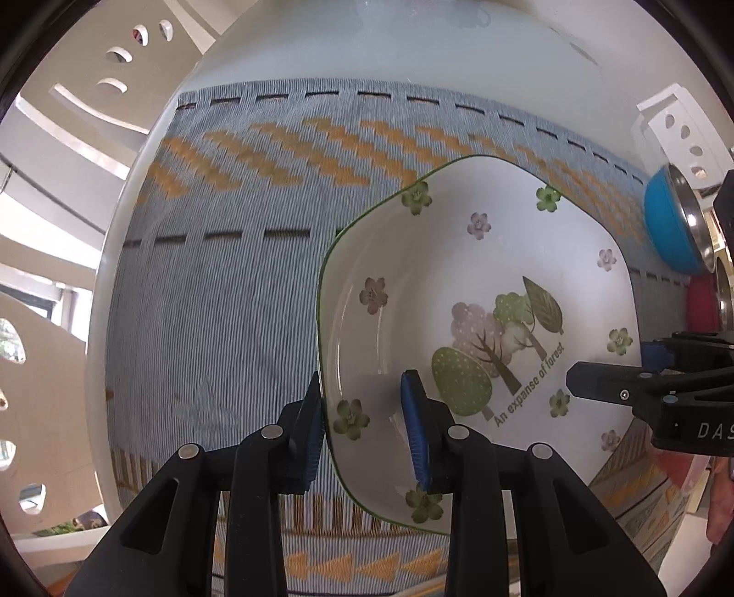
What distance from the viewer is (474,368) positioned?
0.426 feet

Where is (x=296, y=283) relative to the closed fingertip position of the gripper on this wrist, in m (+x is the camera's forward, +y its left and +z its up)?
(0.011, 0.034, 0.047)

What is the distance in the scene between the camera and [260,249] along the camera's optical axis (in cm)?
14.4

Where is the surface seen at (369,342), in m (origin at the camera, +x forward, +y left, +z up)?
(0.113, -0.002, -0.014)

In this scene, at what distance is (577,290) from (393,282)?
0.115 m

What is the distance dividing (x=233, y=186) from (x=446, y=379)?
6.48 inches

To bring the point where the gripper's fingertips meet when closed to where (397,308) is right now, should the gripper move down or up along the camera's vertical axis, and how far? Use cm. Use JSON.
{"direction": "up", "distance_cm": 3.4}

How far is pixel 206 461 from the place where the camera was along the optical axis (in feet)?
0.207

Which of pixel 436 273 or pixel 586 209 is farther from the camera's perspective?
pixel 586 209

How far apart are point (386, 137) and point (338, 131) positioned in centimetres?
3.2

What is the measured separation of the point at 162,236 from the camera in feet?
0.468

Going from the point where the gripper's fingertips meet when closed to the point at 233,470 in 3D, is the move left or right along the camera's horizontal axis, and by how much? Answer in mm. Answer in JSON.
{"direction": "left", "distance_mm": 36}

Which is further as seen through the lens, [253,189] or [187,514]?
[253,189]

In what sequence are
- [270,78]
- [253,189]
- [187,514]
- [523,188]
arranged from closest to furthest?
[187,514] < [523,188] < [253,189] < [270,78]

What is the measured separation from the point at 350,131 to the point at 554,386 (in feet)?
0.673

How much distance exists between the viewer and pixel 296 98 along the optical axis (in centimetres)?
16.8

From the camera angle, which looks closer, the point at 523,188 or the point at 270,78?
the point at 523,188

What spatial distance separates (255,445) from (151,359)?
0.112 meters

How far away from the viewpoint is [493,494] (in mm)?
50

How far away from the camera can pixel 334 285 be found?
0.343 ft

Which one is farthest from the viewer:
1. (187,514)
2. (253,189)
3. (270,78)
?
(270,78)

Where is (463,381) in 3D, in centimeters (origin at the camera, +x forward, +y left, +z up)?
(12.8, -4.8, -3.6)

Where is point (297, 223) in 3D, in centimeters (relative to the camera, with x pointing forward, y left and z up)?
(14.8, 3.7, 4.6)

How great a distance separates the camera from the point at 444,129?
0.550 feet

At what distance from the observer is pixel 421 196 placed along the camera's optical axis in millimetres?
120

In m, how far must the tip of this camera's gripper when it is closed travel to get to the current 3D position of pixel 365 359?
0.024

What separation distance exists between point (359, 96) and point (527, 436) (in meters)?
0.253
